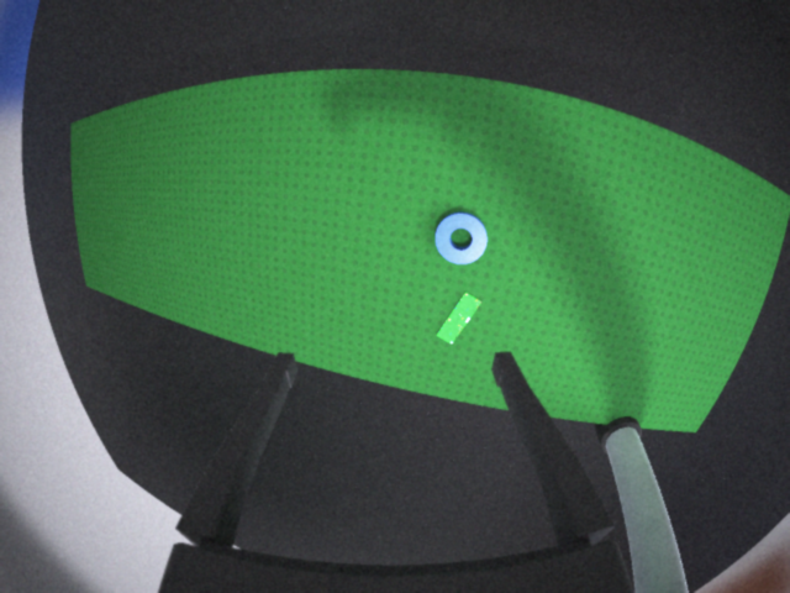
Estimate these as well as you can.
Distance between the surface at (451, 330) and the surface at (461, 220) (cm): 17.6 cm
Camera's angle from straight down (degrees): 26 deg
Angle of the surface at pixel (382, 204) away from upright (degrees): 90 deg
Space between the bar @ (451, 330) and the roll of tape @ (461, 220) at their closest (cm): 4.9 cm
